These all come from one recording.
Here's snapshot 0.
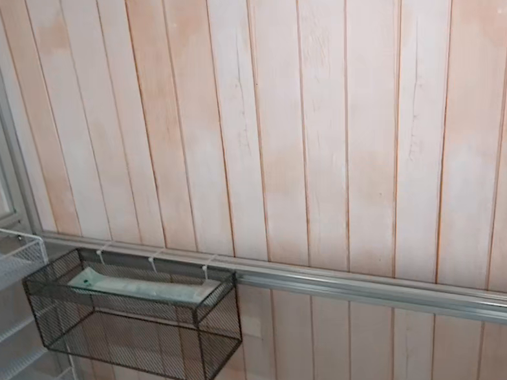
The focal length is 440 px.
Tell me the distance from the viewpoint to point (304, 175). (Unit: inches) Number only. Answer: 26.7
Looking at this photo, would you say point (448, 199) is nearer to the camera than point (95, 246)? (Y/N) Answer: Y
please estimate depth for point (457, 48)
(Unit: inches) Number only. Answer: 20.5
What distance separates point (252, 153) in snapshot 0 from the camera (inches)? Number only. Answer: 27.9
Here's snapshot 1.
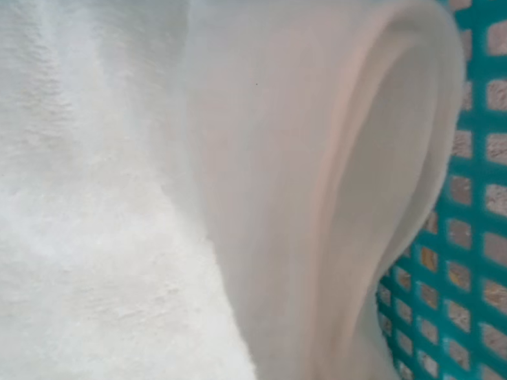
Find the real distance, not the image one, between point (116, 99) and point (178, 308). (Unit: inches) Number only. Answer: 2.5
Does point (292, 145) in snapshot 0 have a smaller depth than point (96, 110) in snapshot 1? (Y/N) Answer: N
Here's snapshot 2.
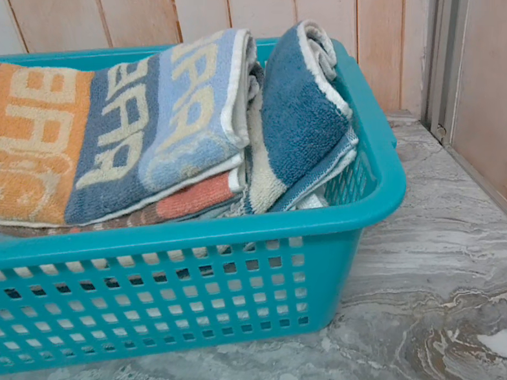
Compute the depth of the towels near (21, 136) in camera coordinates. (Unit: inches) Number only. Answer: 13.2
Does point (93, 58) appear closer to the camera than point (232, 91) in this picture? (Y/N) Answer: N
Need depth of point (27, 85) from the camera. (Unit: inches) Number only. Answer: 13.9
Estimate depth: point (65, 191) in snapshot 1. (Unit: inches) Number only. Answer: 5.7
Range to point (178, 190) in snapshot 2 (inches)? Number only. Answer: 10.9
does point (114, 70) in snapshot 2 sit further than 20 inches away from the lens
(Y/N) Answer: N
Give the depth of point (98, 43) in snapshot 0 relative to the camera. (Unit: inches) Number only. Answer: 30.5
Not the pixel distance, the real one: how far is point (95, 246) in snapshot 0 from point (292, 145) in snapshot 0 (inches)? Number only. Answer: 16.9
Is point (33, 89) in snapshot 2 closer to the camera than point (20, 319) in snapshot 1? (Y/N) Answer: N
